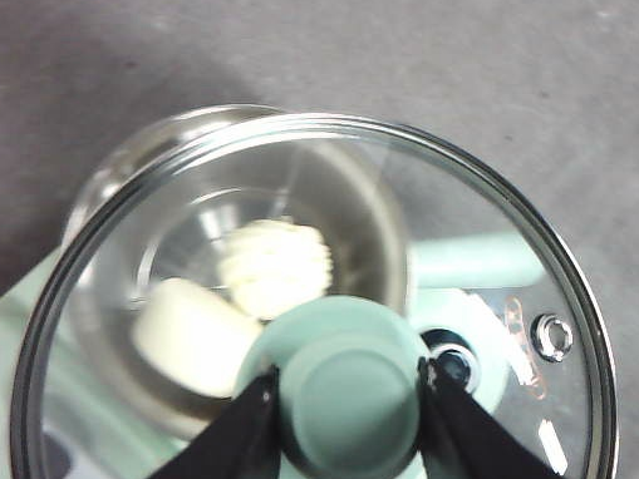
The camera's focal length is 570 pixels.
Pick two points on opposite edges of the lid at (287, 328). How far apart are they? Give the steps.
Physical span ≈ 14.9 cm
Endpoints: (29, 328), (603, 328)
Span in pixels = 603 - 29 = 574 px
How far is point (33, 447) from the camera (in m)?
0.137
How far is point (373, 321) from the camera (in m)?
0.116
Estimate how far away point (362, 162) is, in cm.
27.1
